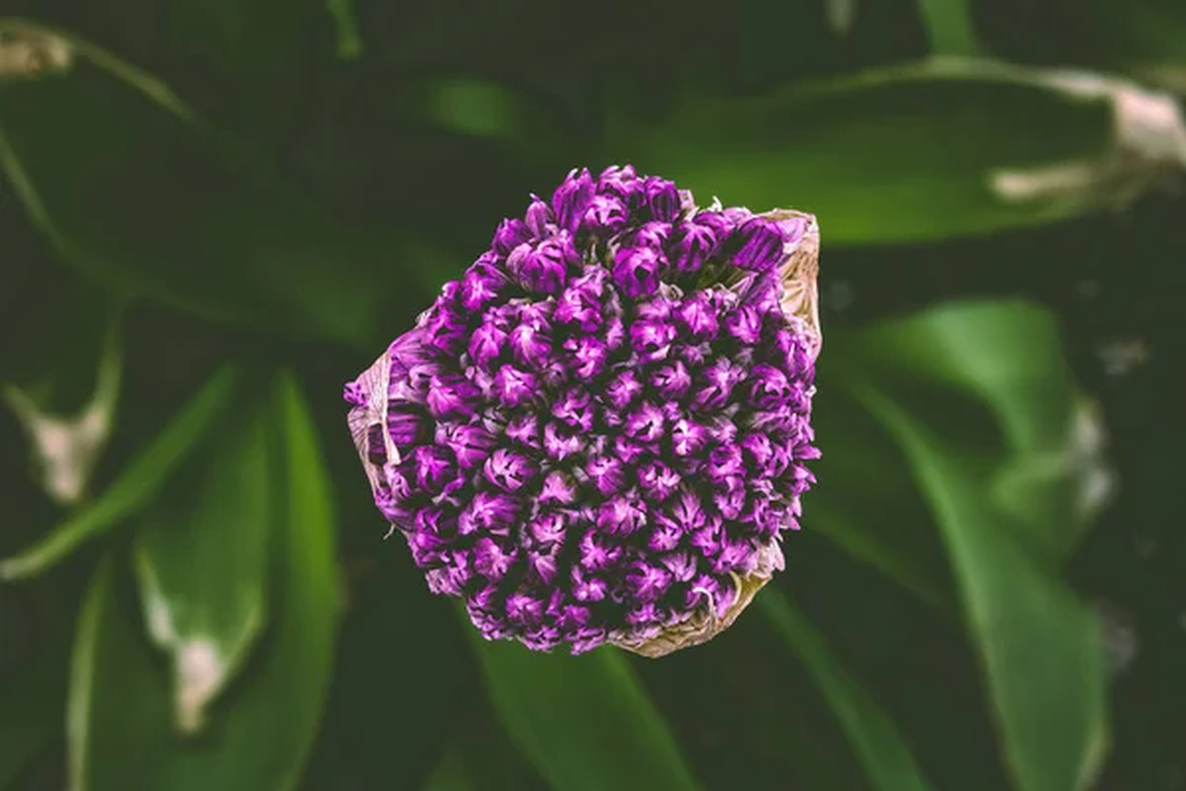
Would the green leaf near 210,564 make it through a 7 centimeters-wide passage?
Yes.
